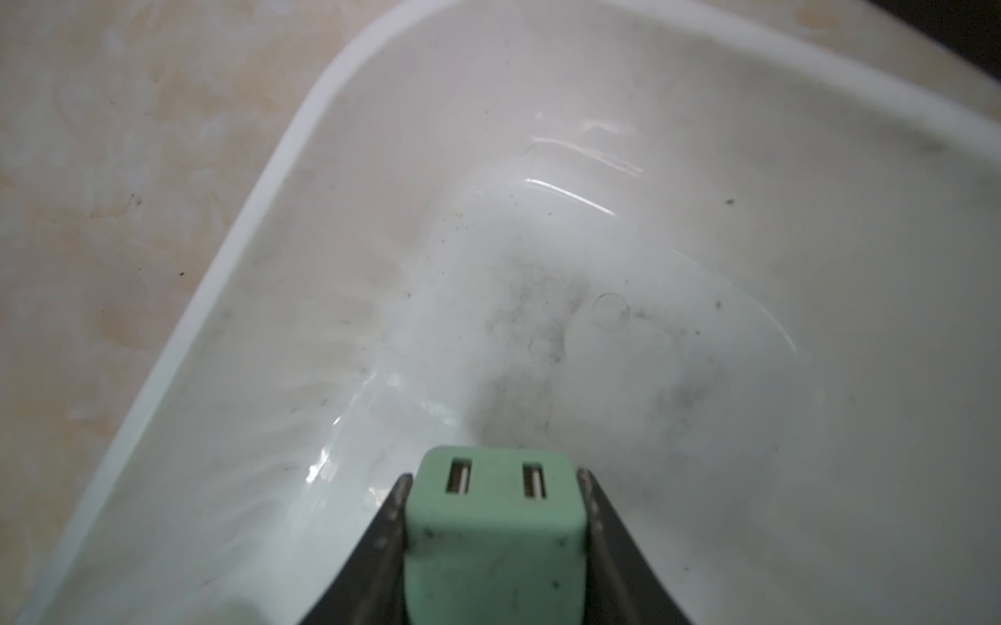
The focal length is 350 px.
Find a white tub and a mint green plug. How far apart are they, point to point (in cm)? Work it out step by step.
White tub: at (613, 233), depth ≈ 12.3 cm
Mint green plug: at (495, 561), depth ≈ 6.3 cm
Offset across the image ≈ 7.9 cm
Depth offset = 12.3 - 6.3 = 6.0 cm
Straight-line distance = √(offset across the image² + depth offset²) = √(7.9² + 6.0²) = 9.9 cm
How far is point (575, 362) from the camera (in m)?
0.12
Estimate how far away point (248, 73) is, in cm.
15.9
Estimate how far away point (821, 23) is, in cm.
12.2
